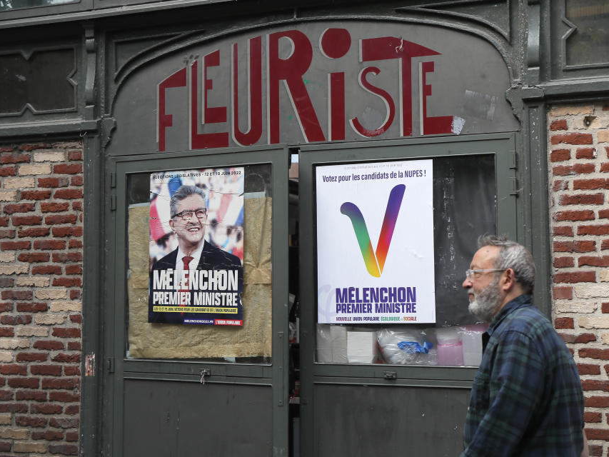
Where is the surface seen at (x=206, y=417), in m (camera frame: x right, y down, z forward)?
(-0.74, 1.42, 5.63)

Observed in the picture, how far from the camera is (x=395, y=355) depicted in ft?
17.5

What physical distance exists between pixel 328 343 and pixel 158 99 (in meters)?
2.35

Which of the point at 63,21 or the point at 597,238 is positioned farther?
the point at 63,21

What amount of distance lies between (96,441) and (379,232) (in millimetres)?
2834

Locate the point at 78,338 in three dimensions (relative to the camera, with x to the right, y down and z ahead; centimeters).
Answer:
(-183, 89, 606)

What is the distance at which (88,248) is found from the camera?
604cm

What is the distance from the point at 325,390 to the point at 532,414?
2.78m

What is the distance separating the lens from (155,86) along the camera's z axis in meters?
6.00

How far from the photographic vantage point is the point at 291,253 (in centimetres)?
598

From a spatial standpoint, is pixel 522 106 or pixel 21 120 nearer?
pixel 522 106

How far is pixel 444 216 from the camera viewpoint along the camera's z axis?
528 centimetres

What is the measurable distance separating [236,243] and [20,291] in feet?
6.57

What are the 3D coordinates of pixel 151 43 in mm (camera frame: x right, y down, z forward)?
(-1234, -1490, 6039)

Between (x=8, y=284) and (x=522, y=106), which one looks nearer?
(x=522, y=106)

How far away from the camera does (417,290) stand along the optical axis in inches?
208

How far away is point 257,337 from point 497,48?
2667 millimetres

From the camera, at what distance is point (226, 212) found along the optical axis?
5.61 m

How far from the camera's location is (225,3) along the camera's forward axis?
18.9 ft

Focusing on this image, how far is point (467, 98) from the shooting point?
5265mm

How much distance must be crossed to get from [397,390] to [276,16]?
2.94m
